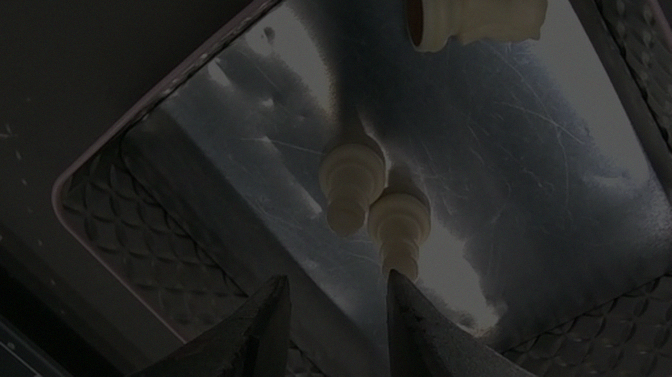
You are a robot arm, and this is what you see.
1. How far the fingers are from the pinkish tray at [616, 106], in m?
My estimate: 0.114 metres.
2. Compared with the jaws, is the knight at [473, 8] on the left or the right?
Hmm, right.
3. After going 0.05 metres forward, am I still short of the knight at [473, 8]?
Yes
